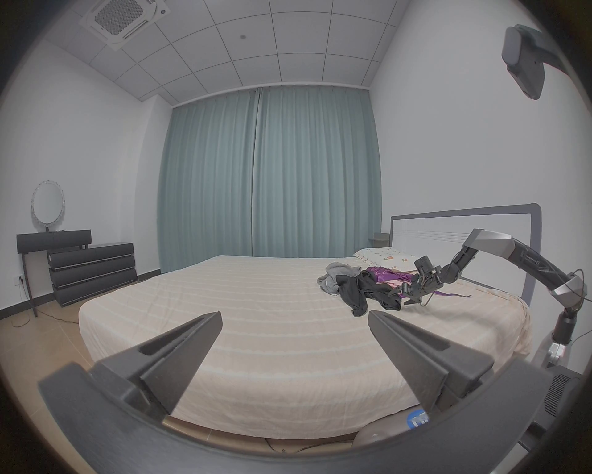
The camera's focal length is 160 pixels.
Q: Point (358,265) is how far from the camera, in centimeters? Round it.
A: It's roughly 132 centimeters from the lens.
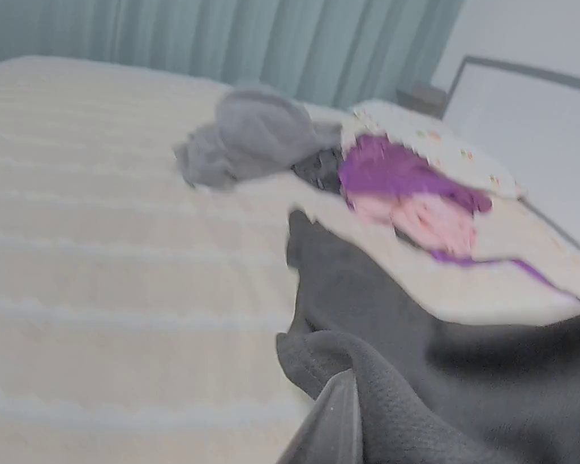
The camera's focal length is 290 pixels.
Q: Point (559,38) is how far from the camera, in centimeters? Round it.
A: It's roughly 60 centimeters from the lens.
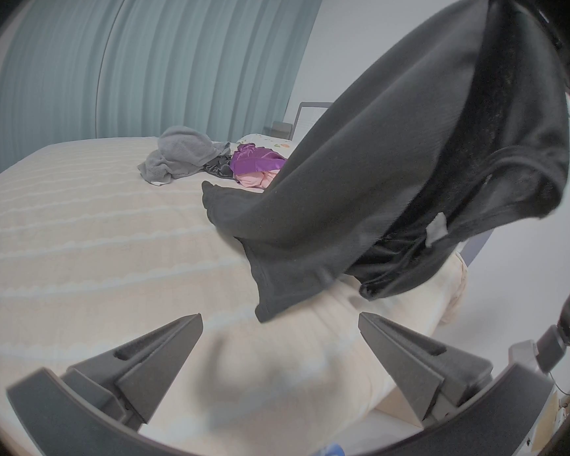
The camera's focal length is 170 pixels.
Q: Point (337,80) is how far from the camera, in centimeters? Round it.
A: It's roughly 94 centimeters from the lens.
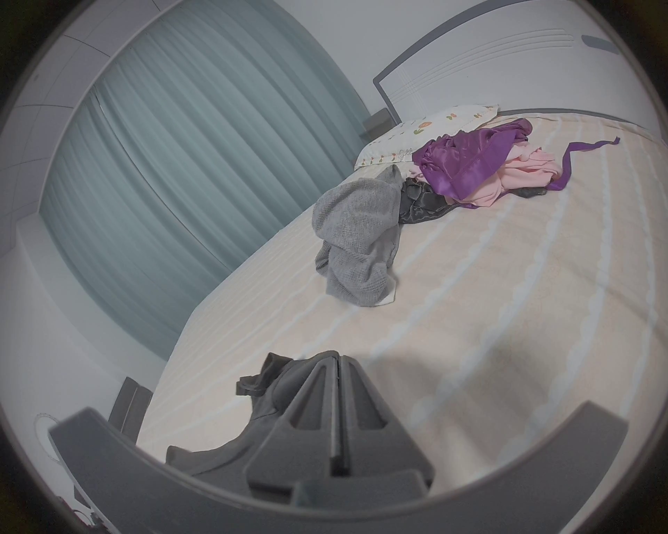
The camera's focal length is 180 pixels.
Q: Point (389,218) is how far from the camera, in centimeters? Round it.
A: It's roughly 30 centimeters from the lens.
